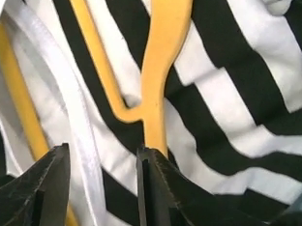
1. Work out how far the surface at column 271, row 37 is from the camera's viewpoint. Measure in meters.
0.184
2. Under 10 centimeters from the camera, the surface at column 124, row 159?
No
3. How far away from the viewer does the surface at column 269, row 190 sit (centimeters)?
24.3
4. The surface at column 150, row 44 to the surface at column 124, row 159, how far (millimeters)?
71
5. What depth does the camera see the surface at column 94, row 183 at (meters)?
0.226
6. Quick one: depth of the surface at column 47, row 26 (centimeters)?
23.0
